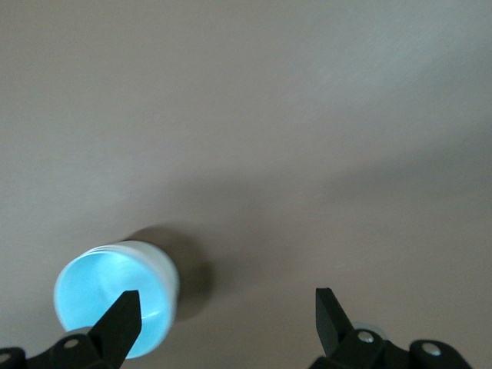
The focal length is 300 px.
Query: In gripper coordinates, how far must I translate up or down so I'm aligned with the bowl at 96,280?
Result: down: 2.1 inches
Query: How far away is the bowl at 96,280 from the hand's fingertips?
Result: 8.1 inches
